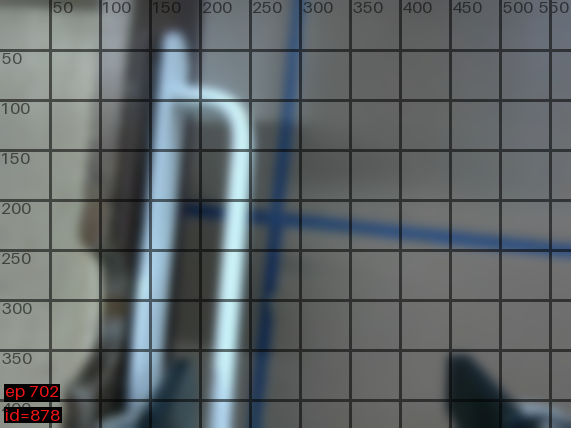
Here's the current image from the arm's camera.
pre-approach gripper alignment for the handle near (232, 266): 31 mm to the left; 42 mm up
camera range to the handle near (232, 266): 144 mm
